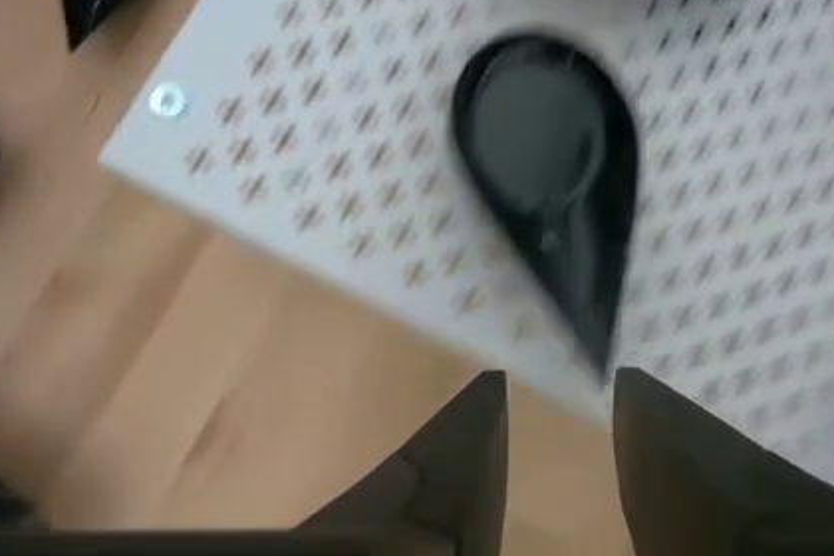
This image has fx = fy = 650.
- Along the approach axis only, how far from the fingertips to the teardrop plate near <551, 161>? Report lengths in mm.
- Roughly 70 mm.
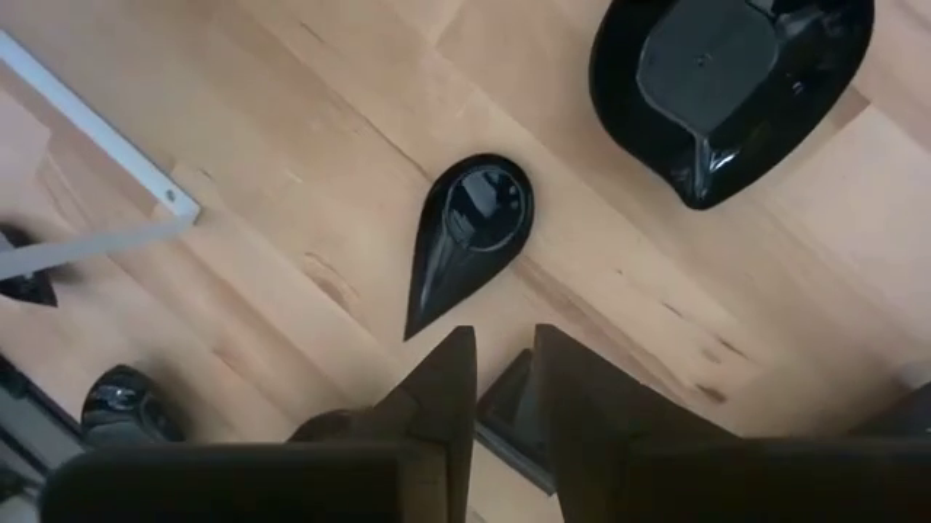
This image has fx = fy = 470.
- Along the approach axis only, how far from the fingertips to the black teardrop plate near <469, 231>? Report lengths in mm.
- Roughly 118 mm.
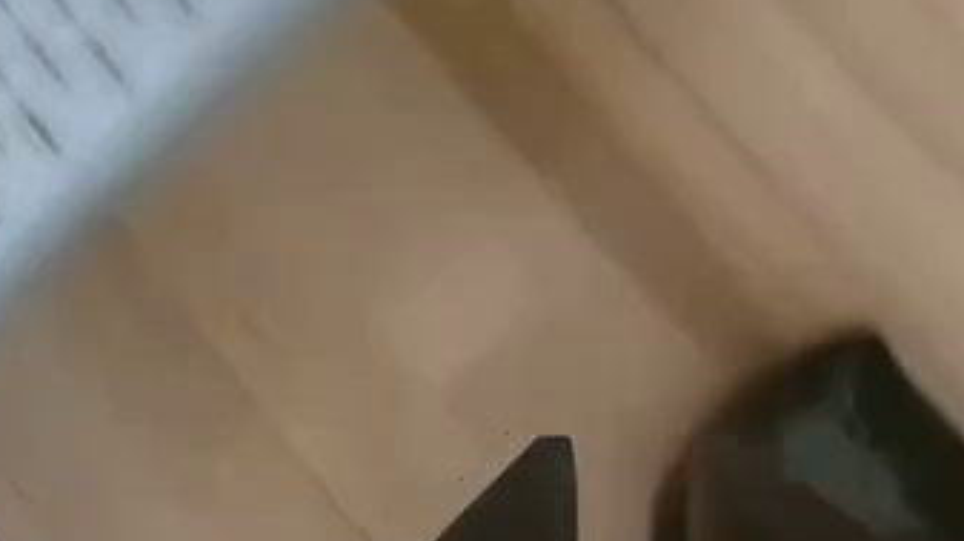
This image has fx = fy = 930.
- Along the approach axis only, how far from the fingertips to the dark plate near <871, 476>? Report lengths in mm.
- Roughly 119 mm.
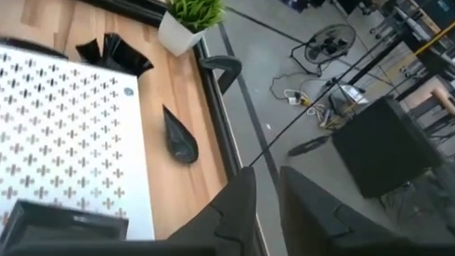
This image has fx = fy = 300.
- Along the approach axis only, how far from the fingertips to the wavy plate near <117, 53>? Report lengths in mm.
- Roughly 385 mm.
